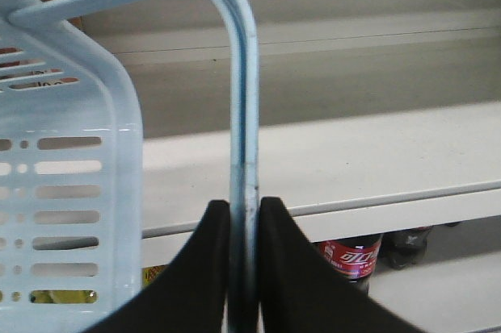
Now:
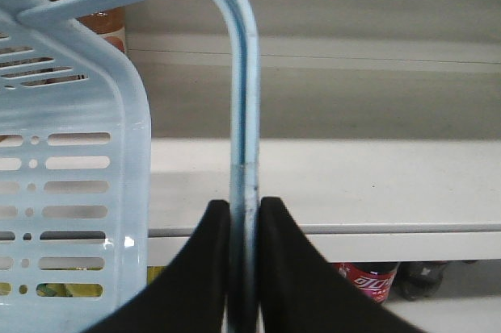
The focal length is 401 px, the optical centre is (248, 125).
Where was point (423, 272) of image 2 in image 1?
[408, 241]
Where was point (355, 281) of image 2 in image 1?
[342, 258]
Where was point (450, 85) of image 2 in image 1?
[414, 57]
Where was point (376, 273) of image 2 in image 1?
[362, 247]
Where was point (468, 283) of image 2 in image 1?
[452, 246]
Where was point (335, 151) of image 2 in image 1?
[308, 133]
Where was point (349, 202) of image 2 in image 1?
[326, 182]
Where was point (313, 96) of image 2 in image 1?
[282, 81]
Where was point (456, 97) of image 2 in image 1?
[421, 68]
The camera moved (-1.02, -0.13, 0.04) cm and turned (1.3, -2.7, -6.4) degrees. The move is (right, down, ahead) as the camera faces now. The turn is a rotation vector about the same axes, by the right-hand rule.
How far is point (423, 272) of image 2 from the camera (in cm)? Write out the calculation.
Match in image 1: (408, 241)
Lens distortion: small
With the camera's turn undone = (408, 241) rotated by (-1.3, 2.7, 6.4) degrees = (417, 272)
Parallax in x = 417 − 423 = -6 px, too small to triangulate
Estimated depth ≈ 62.7 cm
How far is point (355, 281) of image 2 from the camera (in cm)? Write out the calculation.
Match in image 1: (342, 258)
Lens distortion: small
With the camera's turn undone = (342, 258) rotated by (-1.3, 2.7, 6.4) degrees = (347, 281)
Parallax in x = 347 − 355 = -8 px, too small to triangulate
Estimated depth ≈ 53.0 cm
